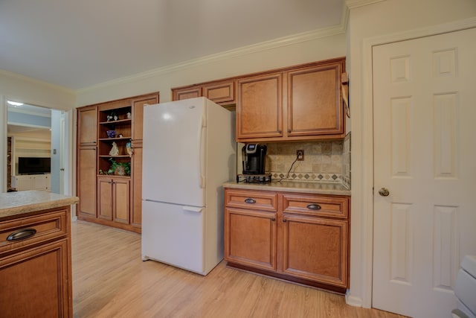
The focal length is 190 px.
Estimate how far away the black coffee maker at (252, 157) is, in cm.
211.7
